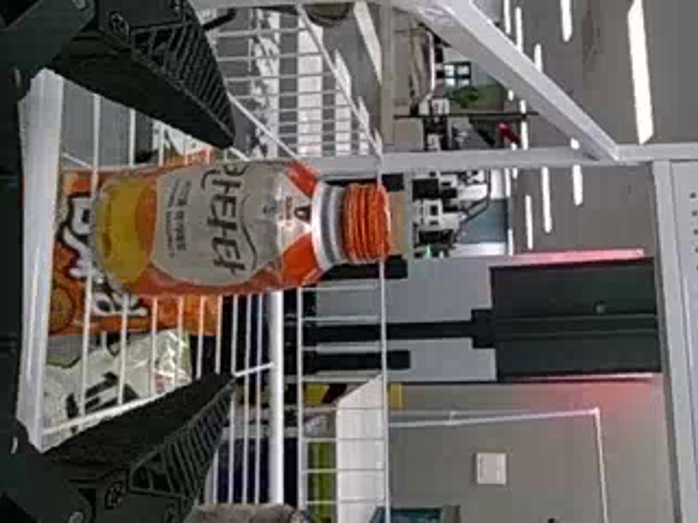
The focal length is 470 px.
How long do you think the orange bottle is?
Options: 272 mm | 127 mm
Answer: 127 mm
Tell me how wide the orange bottle is.
Options: 30 mm | 57 mm | 16 mm
Answer: 57 mm
How far does the orange bottle lie from the point of view of this shot?
Options: 392 mm | 51 mm | 100 mm | 198 mm
Answer: 198 mm
